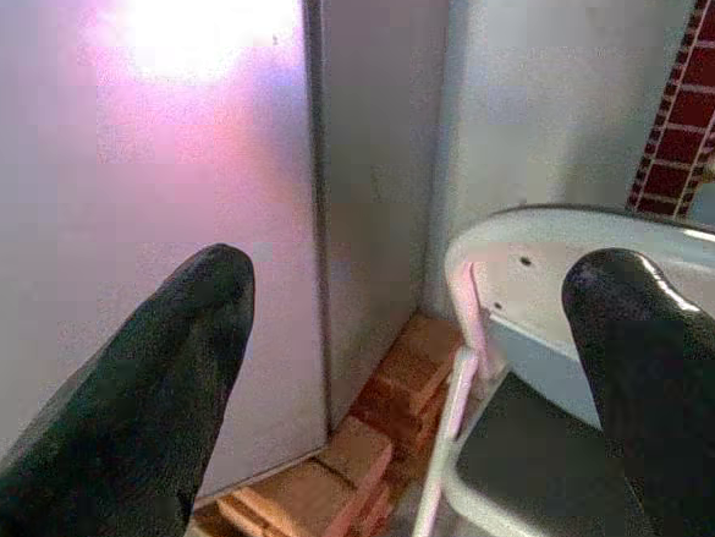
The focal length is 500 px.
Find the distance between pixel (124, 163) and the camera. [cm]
34.7
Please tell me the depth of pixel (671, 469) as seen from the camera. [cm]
6.9
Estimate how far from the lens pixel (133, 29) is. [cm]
31.7
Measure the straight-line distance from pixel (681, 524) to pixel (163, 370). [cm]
7.5
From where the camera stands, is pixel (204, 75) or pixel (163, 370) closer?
pixel (163, 370)
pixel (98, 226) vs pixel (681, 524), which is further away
pixel (98, 226)
